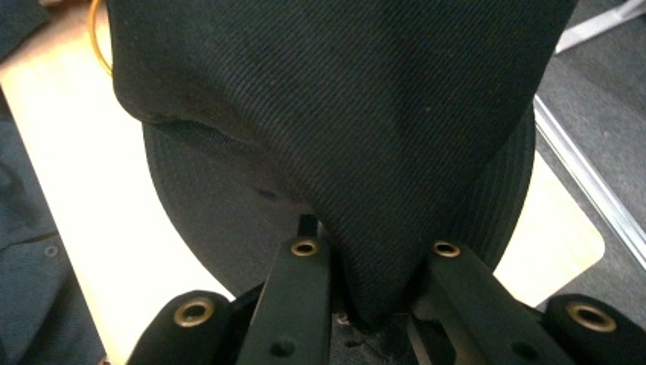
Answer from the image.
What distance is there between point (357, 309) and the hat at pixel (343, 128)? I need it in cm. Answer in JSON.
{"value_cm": 4.6}
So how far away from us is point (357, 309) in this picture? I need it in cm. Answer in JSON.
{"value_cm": 8.4}
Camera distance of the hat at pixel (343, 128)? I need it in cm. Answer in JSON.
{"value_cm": 7.3}
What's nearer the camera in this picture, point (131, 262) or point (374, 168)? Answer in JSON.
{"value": "point (374, 168)"}
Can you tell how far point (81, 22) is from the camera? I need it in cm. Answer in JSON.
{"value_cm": 46.8}
